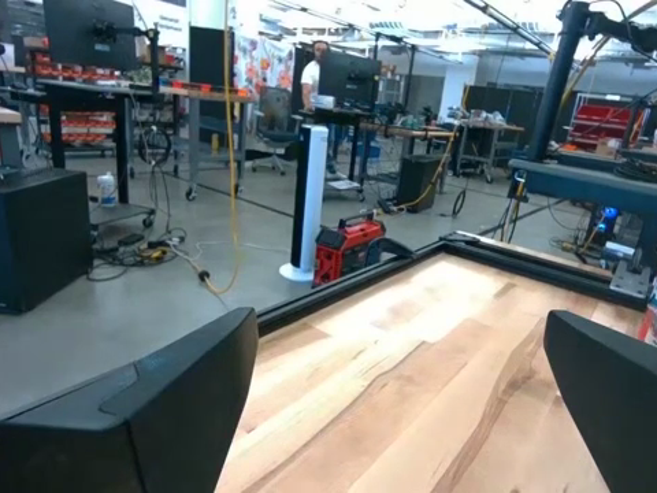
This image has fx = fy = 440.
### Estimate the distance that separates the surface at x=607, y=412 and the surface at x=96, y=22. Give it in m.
3.13 m.

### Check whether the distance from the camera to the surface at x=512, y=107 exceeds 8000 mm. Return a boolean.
False

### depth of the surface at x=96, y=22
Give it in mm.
2589 mm.

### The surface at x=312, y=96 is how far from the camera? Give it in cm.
347 cm.

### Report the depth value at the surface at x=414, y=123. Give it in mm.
4718 mm.

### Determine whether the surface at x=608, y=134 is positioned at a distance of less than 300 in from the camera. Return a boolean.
True

